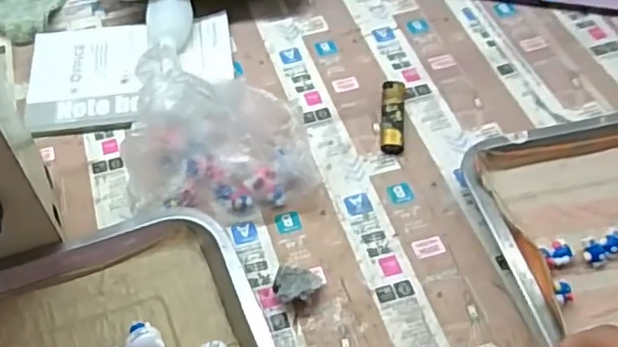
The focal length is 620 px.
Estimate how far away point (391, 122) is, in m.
0.541
